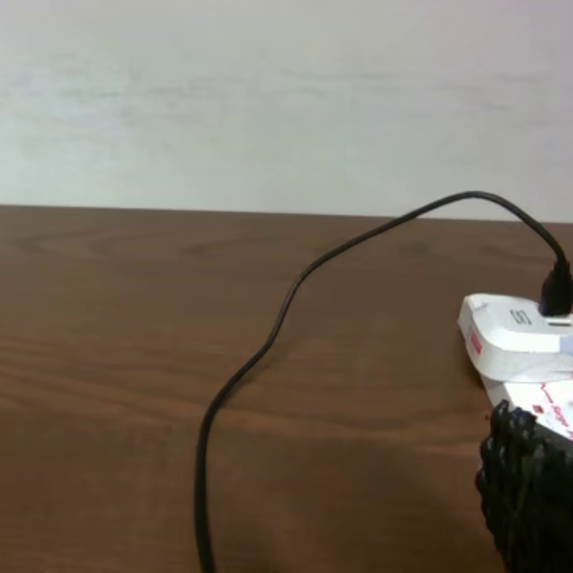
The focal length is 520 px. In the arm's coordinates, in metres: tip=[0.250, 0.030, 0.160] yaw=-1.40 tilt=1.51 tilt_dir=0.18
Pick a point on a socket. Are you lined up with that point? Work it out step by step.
Socket: at (557, 374)
Where the gripper would land, going straight down: below the picture
Offset right in the picture: about 0.196 m
Offset up in the picture: about 0.180 m
Picture right, in the arm's axes = (cos(yaw), sin(yaw)) = (cos(-1.40), sin(-1.40)) = (0.170, -0.985)
Picture up, in the arm's axes = (-sin(yaw), cos(yaw)) = (0.985, 0.170)
Move = offset right * picture right + offset up * picture up = 0.196 * (0.170, -0.985) + 0.180 * (0.985, 0.170) = (0.211, -0.162) m
Target = tip + move = (0.250, 0.030) + (0.211, -0.162) = (0.461, -0.132) m
Distance to move = sqrt(0.211^2 + (-0.162)^2) = 0.266 m
Lined up (within 0.02 m)? 0.266 >= 0.02, so no
